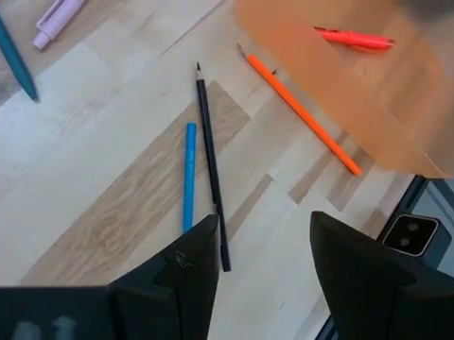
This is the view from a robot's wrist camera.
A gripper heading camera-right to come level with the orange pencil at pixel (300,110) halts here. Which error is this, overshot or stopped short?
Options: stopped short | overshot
stopped short
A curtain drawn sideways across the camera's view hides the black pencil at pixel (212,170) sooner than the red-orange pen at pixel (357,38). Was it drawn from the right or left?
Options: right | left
left
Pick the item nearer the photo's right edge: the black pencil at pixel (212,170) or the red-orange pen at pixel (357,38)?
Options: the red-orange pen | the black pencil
the red-orange pen
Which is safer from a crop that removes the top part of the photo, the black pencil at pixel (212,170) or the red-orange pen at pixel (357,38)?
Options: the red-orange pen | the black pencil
the black pencil
